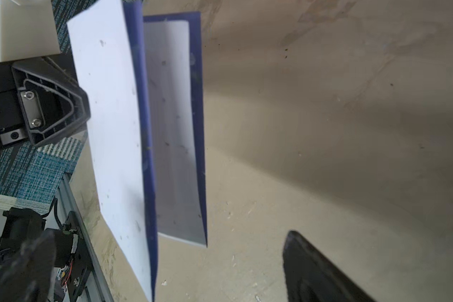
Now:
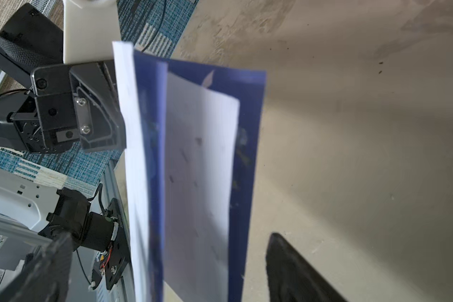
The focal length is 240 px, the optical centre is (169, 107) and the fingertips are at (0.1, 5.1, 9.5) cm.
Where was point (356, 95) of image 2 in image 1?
[271, 76]
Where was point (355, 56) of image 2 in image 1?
[268, 45]
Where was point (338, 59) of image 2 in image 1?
[256, 49]
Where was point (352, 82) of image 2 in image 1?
[267, 67]
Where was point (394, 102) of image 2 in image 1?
[296, 78]
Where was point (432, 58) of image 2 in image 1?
[318, 42]
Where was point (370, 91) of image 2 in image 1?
[280, 72]
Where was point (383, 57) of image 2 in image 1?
[287, 44]
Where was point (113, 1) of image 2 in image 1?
out of view
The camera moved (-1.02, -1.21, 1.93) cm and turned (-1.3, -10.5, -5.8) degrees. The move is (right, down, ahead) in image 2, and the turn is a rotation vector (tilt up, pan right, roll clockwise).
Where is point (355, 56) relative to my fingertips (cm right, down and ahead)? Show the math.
Same point in image 1: (268, 45)
Lens distortion: small
With the camera's turn undone = (268, 45) rotated by (1.3, 10.5, 5.8) degrees = (332, 46)
Shift in x = 332 − 355 = -23 px
Pixels from centre = 332 − 169 = 163 px
Depth = (focal length × move right − pixels from centre × move ahead) ÷ shift = (240 × (-1.02) − 163 × 1.93) ÷ (-23) = (-244.8 − 314.59) ÷ (-23) = -559.39 ÷ (-23) = 24.3 cm
Right of the camera ≈ 18.9 cm
Down from the camera ≈ -4.8 cm
Offset = (right, down, depth) − fingertips = (18.9, -4.8, 24.3) − (0.1, 5.1, 9.5) = (18.8, -9.9, 14.8) cm
If I closed now, would that point be between the fingertips? no
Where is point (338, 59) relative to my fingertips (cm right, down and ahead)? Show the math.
Same point in image 1: (256, 49)
Lens distortion: small
With the camera's turn undone = (256, 49) rotated by (1.3, 10.5, 5.8) degrees = (317, 50)
Shift in x = 317 − 338 = -21 px
Pixels from centre = 317 − 169 = 148 px
Depth = (focal length × move right − pixels from centre × move ahead) ÷ shift = (240 × (-1.02) − 148 × 1.93) ÷ (-21) = (-244.8 − 285.64) ÷ (-21) = -530.44 ÷ (-21) = 25.3 cm
Right of the camera ≈ 17.9 cm
Down from the camera ≈ -4.7 cm
Offset = (right, down, depth) − fingertips = (17.9, -4.7, 25.3) − (0.1, 5.1, 9.5) = (17.8, -9.8, 15.8) cm
If I closed now, would that point be between the fingertips? no
